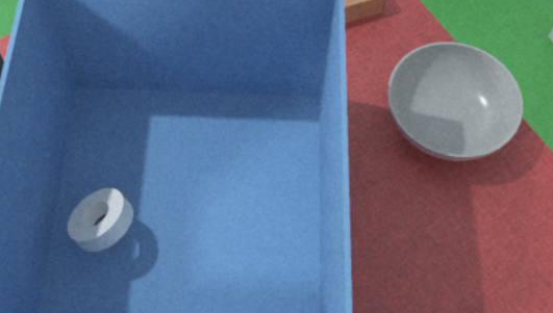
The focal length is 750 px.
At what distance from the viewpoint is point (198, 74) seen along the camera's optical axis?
2.811 ft

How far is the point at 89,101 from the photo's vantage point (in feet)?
2.891

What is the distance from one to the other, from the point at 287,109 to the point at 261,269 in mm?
199

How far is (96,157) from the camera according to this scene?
84.9 cm

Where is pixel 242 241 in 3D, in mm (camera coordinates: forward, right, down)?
(810, -37, 92)

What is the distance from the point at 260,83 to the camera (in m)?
0.872

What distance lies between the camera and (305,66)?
83.6 cm

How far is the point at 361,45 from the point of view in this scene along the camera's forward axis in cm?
93.4

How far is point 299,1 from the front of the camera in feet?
2.405

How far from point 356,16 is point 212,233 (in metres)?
0.339

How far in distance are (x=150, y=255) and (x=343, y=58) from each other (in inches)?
12.08

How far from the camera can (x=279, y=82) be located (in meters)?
0.869

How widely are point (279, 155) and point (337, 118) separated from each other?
203 millimetres

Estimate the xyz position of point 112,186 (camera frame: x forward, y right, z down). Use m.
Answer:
(0.833, -0.183, 0.034)
